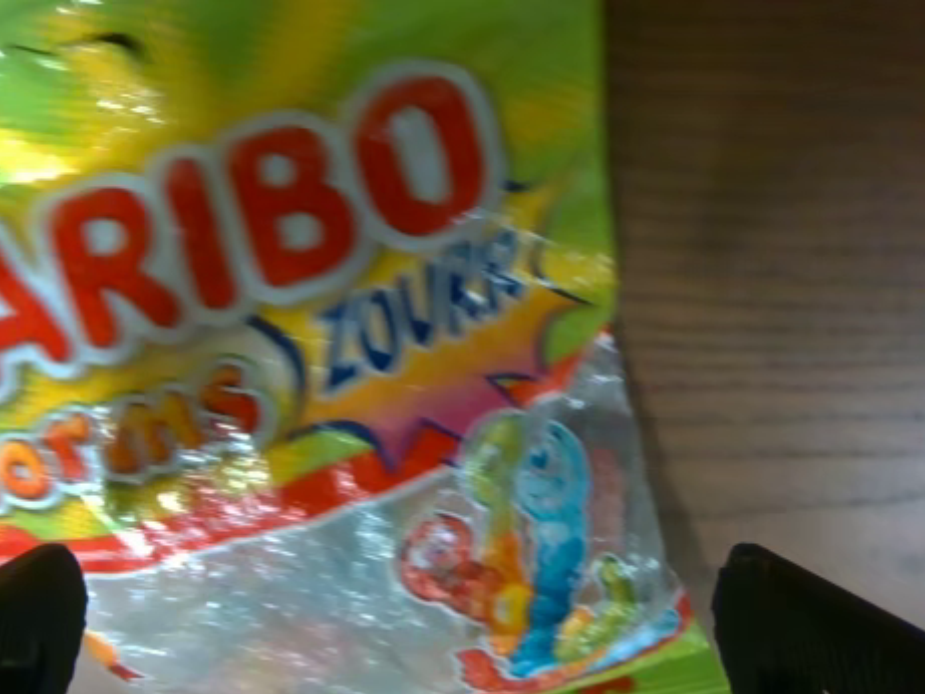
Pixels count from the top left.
**State the lateral offset of the gummy bag at <189, 267> with respect to the gripper tips. Answer in a sentence.**
The arm's lateral step to align the jaws with the gummy bag at <189, 267> is 3.0 centimeters left.

**Looking through the gripper camera, what's the vertical distance between the gripper's aim line and the gummy bag at <189, 267>? Answer in a sentence.**
In the wrist camera image, the vertical offset of the gummy bag at <189, 267> from the gripper's pointing line is 4.4 centimeters up.

